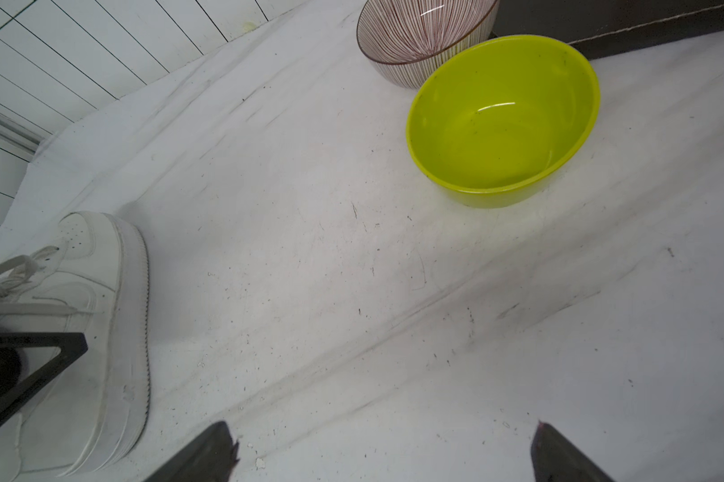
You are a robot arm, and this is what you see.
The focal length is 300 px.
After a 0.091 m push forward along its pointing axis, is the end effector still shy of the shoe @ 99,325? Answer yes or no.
Yes
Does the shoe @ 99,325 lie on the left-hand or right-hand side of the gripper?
For the shoe @ 99,325, it's left.
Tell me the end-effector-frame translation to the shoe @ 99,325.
Move the gripper 0.270 m left, 0.086 m down and 0.167 m forward.
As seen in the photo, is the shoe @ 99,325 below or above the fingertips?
In the photo, the shoe @ 99,325 is above the fingertips.
